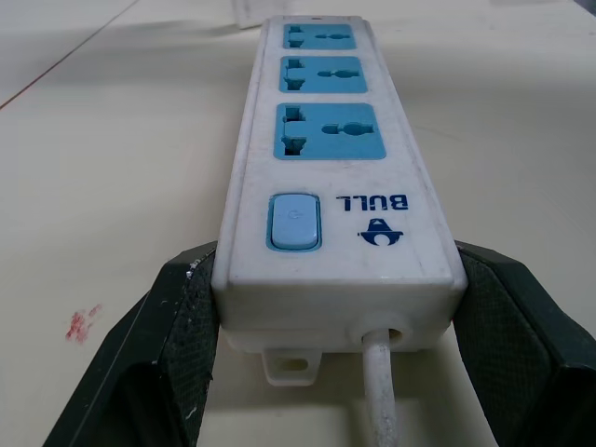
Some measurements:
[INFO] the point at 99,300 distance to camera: 4.3 in
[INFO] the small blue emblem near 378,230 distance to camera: 3.4 in
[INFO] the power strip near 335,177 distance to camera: 3.9 in
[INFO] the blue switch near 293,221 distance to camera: 3.4 in
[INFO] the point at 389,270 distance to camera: 3.1 in
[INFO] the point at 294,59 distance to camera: 6.2 in
